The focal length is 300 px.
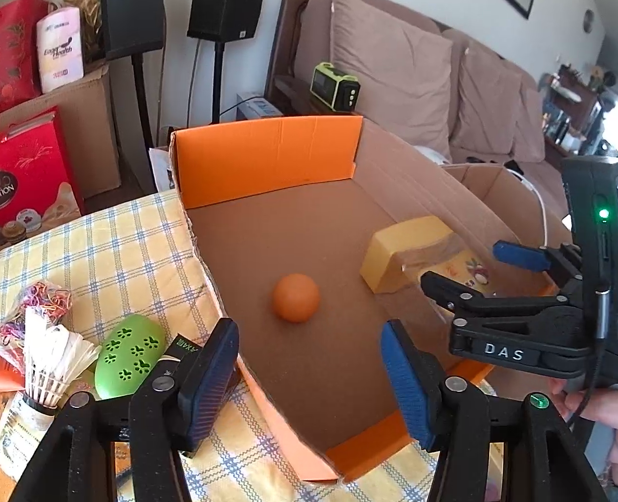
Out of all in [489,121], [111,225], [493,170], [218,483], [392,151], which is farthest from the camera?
[489,121]

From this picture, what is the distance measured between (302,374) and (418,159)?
25.8cm

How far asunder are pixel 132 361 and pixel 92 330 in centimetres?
6.8

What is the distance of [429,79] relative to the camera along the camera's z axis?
2.764ft

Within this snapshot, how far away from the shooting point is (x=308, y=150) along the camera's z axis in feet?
1.134

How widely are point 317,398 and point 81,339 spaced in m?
0.168

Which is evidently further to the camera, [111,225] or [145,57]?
[145,57]

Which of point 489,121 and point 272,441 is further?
point 489,121

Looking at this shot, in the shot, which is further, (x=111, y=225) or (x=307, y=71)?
(x=307, y=71)

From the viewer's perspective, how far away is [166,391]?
0.070 meters

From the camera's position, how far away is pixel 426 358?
0.290 feet

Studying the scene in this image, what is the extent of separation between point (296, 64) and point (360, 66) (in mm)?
244

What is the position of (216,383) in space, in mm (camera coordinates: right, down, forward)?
(-29, 41, 85)

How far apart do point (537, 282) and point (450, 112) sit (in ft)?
3.545

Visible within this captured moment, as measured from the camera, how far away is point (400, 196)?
35.1 cm

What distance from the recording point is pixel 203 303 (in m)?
0.242

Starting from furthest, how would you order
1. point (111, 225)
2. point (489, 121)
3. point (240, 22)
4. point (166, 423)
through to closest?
point (489, 121), point (240, 22), point (111, 225), point (166, 423)

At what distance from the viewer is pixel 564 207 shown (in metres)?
1.115

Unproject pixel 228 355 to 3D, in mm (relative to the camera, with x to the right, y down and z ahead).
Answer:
(-28, 36, 98)

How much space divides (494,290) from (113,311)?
32.5 cm

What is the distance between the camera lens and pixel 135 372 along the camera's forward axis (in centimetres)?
16.6

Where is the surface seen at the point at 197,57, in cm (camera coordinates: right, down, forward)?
(-33.5, -58.1, 72.8)

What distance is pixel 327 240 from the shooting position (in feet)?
1.039
